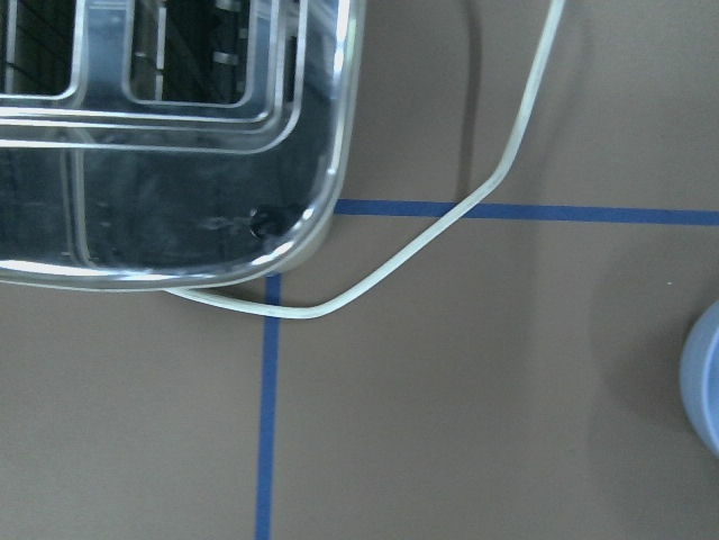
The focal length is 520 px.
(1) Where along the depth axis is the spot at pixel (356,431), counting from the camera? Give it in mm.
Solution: I'd estimate 354 millimetres.
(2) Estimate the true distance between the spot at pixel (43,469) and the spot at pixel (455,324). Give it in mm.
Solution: Somewhere around 291 millimetres.
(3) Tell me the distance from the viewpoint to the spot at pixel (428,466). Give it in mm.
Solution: The spot at pixel (428,466) sits about 358 millimetres away.
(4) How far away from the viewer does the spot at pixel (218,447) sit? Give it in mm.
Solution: The depth is 349 millimetres.
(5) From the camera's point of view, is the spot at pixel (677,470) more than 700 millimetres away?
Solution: No
